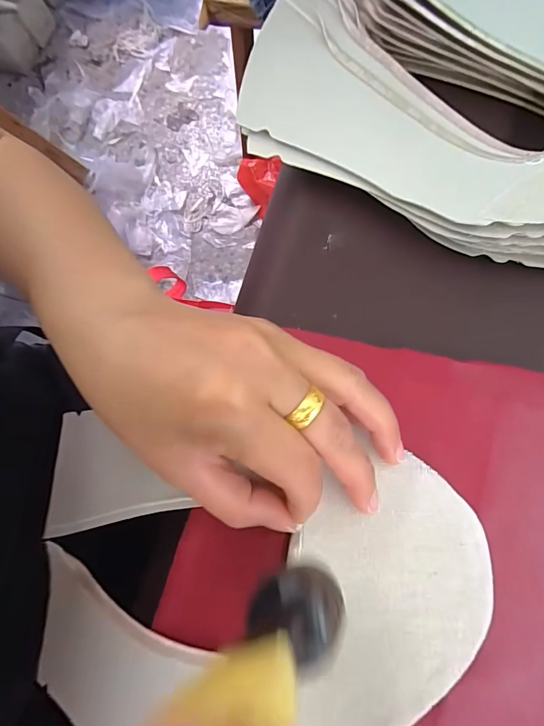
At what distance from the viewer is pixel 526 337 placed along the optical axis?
203 mm

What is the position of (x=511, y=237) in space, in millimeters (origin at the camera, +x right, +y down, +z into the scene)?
(128, -65, 185)

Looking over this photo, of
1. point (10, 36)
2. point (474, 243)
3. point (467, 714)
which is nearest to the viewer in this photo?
point (467, 714)

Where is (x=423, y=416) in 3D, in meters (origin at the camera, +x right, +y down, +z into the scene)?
(0.077, 0.027, 0.180)

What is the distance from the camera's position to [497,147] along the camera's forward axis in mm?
199

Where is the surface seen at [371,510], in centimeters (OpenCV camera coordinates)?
(4.7, 6.6, 16.6)

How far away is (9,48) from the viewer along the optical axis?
4.137 feet

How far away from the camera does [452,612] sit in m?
0.153

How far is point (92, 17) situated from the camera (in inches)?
52.46

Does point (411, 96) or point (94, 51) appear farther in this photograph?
point (94, 51)

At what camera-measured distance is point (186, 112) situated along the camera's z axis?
119.3cm

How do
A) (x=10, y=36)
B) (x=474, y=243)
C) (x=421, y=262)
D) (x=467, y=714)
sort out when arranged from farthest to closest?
(x=10, y=36) > (x=421, y=262) > (x=474, y=243) > (x=467, y=714)

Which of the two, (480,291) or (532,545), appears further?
(480,291)

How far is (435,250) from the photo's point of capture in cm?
21.6

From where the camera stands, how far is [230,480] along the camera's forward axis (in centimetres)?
16.6

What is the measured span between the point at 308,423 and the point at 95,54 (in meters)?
1.605

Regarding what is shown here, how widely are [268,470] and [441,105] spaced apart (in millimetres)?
221

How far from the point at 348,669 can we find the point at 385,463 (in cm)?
8.5

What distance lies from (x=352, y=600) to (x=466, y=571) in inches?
2.03

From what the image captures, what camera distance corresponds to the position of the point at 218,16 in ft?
2.276

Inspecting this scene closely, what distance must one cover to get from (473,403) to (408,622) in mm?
102

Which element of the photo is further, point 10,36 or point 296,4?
point 10,36

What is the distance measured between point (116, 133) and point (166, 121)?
0.147 metres
